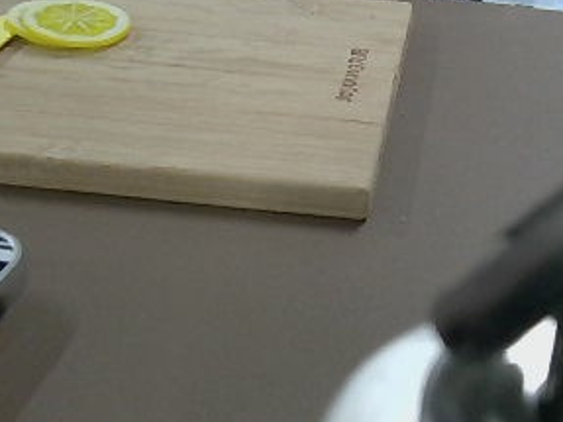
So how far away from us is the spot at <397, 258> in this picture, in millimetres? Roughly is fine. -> About 384 mm from the camera.
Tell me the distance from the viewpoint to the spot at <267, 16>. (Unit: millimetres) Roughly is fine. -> That's 570 mm.
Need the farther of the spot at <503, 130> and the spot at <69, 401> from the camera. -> The spot at <503, 130> lies farther out.
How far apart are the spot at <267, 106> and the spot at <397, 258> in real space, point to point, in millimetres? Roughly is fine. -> It comes to 124 mm.
